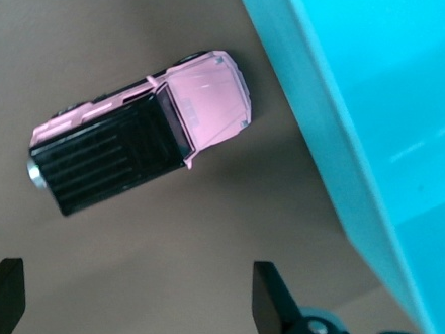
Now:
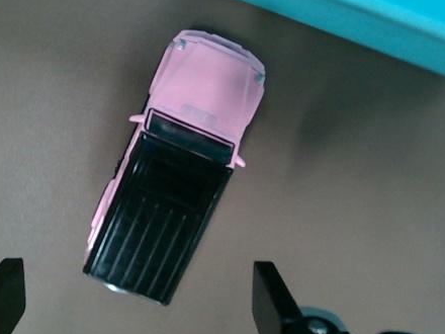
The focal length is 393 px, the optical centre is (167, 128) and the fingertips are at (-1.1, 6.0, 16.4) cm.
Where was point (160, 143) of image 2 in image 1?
[157, 110]
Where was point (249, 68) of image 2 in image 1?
[245, 113]
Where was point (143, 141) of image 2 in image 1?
[147, 98]
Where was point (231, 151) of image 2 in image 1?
[190, 152]
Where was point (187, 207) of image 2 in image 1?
[137, 165]
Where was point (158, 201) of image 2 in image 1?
[123, 145]
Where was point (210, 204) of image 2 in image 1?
[154, 175]
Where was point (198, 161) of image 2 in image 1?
[170, 142]
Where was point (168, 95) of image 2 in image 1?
[182, 83]
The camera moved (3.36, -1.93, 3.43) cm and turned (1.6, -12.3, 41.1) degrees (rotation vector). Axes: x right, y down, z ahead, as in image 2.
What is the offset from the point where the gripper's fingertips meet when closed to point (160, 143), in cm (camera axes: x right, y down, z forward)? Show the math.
In image 1: (157, 110)
Lens distortion: small
With the camera's turn undone = (157, 110) rotated by (-1.6, 12.3, -41.1) degrees = (229, 102)
Shift in x = 229 - 160 = 69 px
Pixels from centre = 229 - 167 = 62 px
Depth = (focal length · move right - pixels from centre · move ahead) / shift = (393 · 3.36 - 62 · 3.43) / 69 = (1320.48 - 212.66) / 69 = 1107.82 / 69 = 16.1 cm
Right of the camera = (x - centre x) · depth / focal length = (160 - 167) · 16.1 / 393 = -0.3 cm
Down from the camera = (y - centre y) · depth / focal length = (143 - 128) · 16.1 / 393 = 0.6 cm
Offset = (right, down, depth) - fingertips = (-0.3, 0.6, 16.1) - (-1.1, 6.0, 16.4) = (0.8, -5.4, -0.3) cm
If I closed now, would that point be between the fingertips? no
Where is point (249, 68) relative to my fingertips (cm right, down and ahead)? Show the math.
In image 1: (245, 113)
Lens distortion: small
With the camera's turn undone = (245, 113) rotated by (-1.6, 12.3, -41.1) degrees = (302, 42)
Shift in x = 302 - 249 = 53 px
Pixels from centre = 302 - 167 = 135 px
Depth = (focal length · move right - pixels from centre · move ahead) / shift = (393 · 3.36 - 135 · 3.43) / 53 = (1320.48 - 463.05) / 53 = 857.43 / 53 = 16.2 cm
Right of the camera = (x - centre x) · depth / focal length = (249 - 167) · 16.2 / 393 = 3.4 cm
Down from the camera = (y - centre y) · depth / focal length = (68 - 128) · 16.2 / 393 = -2.5 cm
Offset = (right, down, depth) - fingertips = (3.4, -2.5, 16.2) - (-1.1, 6.0, 16.4) = (4.5, -8.5, -0.2) cm
If I closed now, would that point be between the fingertips? no
